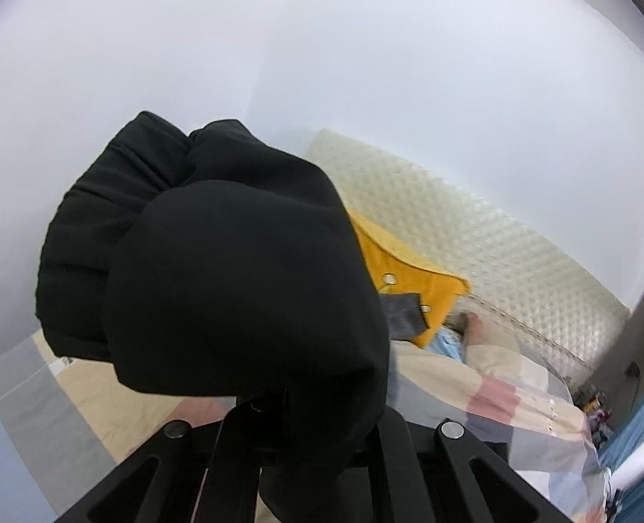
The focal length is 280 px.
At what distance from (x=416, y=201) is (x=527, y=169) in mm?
522

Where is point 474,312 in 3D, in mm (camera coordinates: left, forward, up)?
(-614, 1002, -196)

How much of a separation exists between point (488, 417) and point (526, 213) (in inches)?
31.75

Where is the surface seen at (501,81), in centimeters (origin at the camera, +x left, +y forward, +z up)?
(-75.6, 82.0, 77.2)

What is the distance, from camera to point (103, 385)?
36.4cm

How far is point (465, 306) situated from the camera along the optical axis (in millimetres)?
1017

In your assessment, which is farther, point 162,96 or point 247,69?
point 247,69

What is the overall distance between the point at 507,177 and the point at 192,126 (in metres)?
1.335

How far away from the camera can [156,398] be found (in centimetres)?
40.3

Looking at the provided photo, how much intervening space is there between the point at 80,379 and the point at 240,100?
133.5 centimetres

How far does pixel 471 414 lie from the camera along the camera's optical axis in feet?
1.990

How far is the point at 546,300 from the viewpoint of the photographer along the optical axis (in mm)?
889

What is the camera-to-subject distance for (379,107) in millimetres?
1055

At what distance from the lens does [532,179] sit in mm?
884

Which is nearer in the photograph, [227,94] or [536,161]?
[536,161]

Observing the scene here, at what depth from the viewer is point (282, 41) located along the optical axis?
110.3cm

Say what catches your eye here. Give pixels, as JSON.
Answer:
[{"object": "sleeve cuff", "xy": [78, 281]}]
